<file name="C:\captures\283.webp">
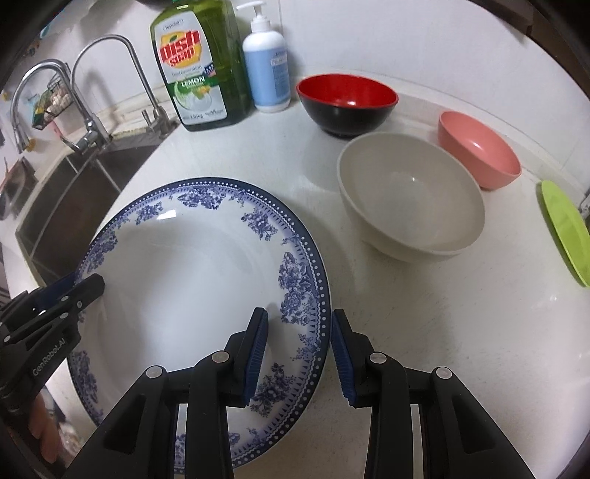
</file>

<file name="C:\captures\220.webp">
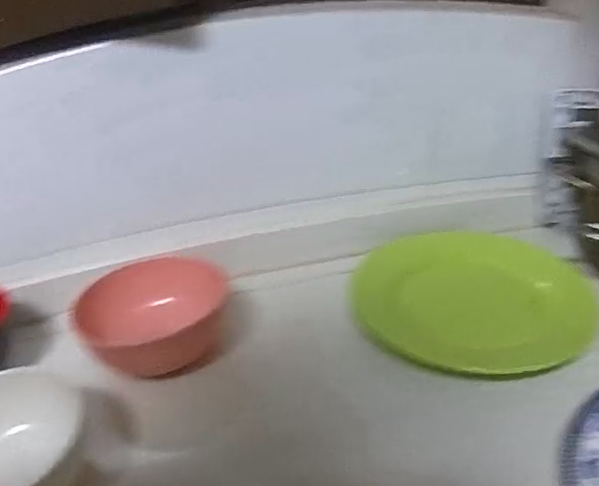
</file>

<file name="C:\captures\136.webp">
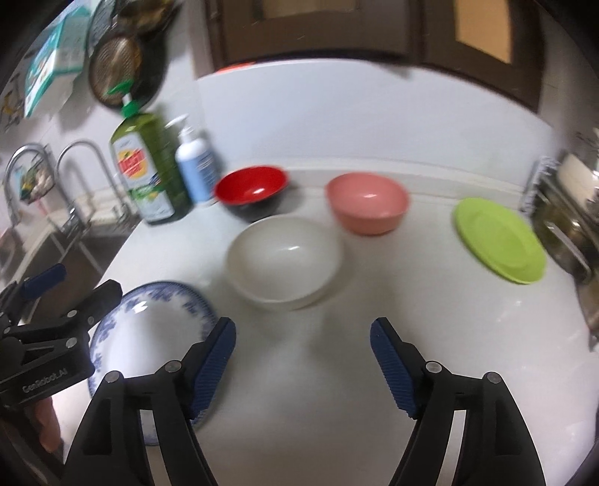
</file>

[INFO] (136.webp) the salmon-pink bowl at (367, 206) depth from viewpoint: 0.367 metres.
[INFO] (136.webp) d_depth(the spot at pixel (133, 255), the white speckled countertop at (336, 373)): 0.140 metres.
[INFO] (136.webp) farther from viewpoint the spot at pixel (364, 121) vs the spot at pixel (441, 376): The spot at pixel (364, 121).
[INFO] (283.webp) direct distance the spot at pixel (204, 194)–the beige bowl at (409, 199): 0.191 metres.
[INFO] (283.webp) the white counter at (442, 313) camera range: 0.153 metres.
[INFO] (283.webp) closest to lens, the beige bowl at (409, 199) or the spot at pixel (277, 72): The beige bowl at (409, 199).
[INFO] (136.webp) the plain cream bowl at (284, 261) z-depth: 0.311 metres.
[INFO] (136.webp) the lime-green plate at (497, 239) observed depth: 0.315 metres.
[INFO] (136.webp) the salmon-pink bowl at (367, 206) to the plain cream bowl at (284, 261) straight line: 0.171 metres.
